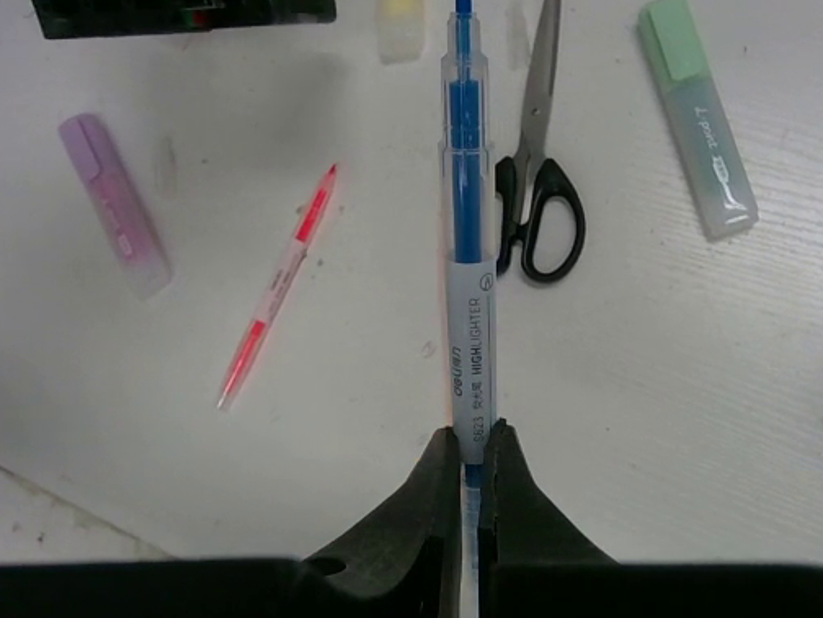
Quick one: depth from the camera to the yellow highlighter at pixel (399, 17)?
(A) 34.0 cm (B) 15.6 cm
A
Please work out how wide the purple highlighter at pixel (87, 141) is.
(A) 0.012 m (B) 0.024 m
B
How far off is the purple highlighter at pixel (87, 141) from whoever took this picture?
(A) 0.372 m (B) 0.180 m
A
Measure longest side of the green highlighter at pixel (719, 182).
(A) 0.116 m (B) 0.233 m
A
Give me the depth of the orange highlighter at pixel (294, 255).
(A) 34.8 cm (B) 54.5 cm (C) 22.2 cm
A
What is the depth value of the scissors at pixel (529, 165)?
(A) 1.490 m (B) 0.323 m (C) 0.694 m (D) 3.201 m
B
